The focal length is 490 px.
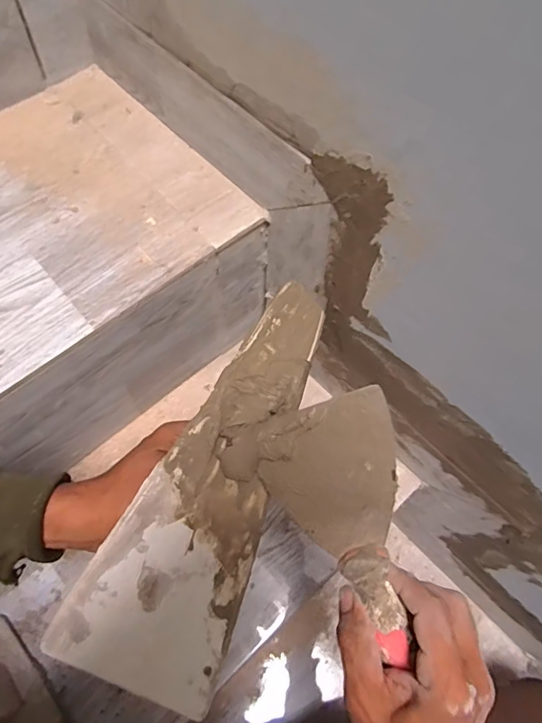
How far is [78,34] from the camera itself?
47.4cm

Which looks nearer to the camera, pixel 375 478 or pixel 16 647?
pixel 375 478

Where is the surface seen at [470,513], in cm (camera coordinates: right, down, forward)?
(20.2, 15.4, 50.2)

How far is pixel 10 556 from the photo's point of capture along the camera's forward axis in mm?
293

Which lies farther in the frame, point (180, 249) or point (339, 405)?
point (180, 249)

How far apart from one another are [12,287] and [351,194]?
27.4cm

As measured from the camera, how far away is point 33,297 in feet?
1.27

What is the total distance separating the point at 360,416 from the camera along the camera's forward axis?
305 mm

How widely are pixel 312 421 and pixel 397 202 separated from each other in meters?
0.15

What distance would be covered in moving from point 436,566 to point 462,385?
291mm

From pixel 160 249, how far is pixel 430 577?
57.4cm

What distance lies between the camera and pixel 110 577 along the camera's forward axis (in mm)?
257

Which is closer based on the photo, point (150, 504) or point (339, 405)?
point (150, 504)

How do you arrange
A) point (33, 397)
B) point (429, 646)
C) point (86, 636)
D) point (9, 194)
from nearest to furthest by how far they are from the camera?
point (86, 636), point (429, 646), point (33, 397), point (9, 194)

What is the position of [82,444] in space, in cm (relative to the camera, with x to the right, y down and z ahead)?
(-19.5, 8.6, 49.5)

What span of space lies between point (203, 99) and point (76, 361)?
0.778 feet

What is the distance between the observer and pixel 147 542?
27.4 cm

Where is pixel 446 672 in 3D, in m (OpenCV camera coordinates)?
(0.095, 0.169, 0.267)

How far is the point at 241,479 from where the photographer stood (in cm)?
31.8

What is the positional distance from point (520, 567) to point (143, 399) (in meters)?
0.42

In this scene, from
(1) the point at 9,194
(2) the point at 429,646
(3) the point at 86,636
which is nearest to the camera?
(3) the point at 86,636

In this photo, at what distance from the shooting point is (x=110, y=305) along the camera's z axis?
0.39 metres

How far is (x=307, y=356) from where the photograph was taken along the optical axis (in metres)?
0.39
